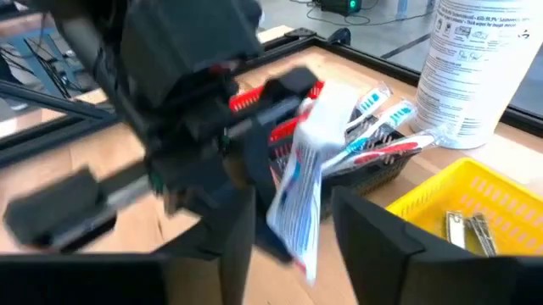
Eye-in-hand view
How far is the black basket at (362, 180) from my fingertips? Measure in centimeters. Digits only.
19.8
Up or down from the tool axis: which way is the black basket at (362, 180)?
down
